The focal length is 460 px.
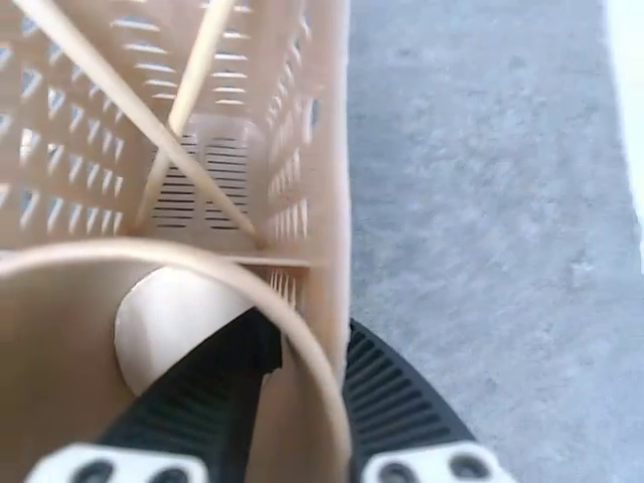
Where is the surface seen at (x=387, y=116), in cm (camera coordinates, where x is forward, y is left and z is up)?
(30.7, -4.7, 8.1)

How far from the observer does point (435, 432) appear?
8.5 centimetres

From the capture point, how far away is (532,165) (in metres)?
0.343

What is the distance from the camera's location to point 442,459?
7.5 centimetres

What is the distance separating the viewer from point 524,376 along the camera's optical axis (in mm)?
320

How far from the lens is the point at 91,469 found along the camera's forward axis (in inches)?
2.79

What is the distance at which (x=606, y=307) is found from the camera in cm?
35.0

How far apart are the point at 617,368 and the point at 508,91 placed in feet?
0.739

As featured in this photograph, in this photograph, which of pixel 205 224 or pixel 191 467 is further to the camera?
pixel 205 224

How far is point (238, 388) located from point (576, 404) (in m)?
0.324

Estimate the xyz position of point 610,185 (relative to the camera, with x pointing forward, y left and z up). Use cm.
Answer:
(36.7, -23.4, 4.1)

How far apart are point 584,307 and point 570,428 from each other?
88mm

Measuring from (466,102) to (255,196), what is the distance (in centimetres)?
17.4

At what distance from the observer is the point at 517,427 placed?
12.35 inches

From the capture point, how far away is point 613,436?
34.0 centimetres

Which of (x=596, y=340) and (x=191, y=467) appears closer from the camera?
(x=191, y=467)

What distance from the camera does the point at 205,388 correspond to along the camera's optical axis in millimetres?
94

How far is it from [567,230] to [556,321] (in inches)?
2.70

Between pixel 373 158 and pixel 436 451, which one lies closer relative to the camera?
pixel 436 451

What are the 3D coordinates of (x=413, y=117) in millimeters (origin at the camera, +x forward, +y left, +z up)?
(313, -65, 82)

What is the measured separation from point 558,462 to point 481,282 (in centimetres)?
14.0
